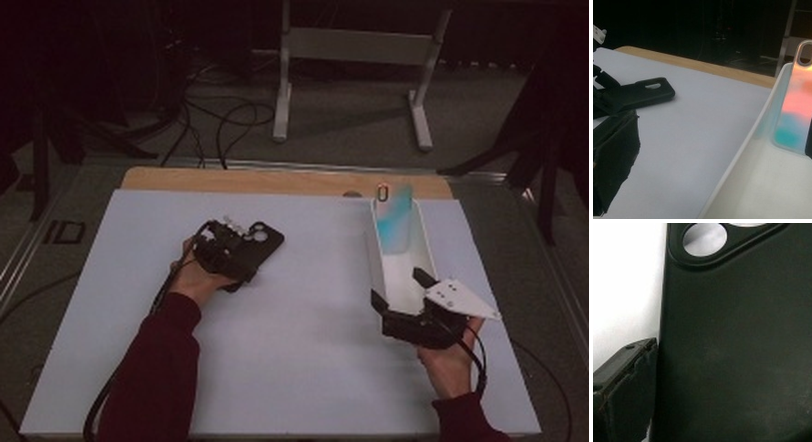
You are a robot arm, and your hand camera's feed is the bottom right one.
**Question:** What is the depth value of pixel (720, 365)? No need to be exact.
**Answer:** 8 centimeters

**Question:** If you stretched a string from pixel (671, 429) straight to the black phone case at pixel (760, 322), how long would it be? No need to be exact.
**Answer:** 4 centimeters

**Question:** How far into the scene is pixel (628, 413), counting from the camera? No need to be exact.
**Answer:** 7 centimeters

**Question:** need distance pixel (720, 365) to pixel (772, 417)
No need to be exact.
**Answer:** 2 centimeters

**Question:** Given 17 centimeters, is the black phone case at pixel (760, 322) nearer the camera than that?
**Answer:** Yes

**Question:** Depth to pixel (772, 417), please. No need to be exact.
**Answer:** 8 centimeters

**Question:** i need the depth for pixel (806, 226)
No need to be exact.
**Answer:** 9 centimeters

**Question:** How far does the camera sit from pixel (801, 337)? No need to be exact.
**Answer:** 8 centimeters

